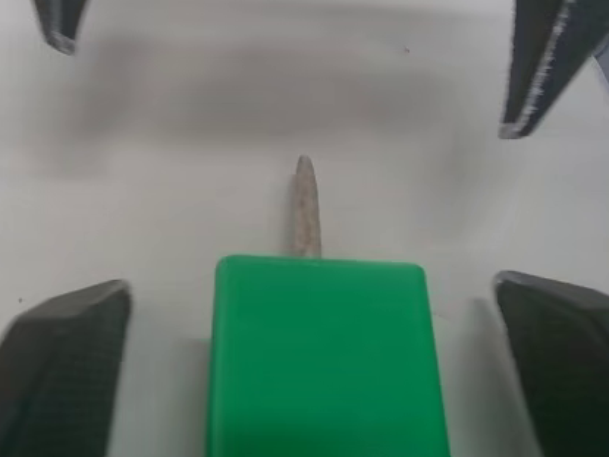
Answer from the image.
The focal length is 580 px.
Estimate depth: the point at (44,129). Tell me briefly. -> It's roughly 11.8 centimetres from the lens.
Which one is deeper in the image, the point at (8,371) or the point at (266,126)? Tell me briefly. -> the point at (266,126)
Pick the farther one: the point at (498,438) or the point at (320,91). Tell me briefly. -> I'd go with the point at (320,91).
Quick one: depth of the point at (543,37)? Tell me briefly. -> 9.0 centimetres.
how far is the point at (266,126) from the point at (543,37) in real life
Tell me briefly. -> Just about 5.8 centimetres.
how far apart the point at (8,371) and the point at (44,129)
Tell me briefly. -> About 7.0 centimetres, straight-line.
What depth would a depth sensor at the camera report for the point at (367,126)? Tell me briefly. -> I'd estimate 13.1 centimetres.
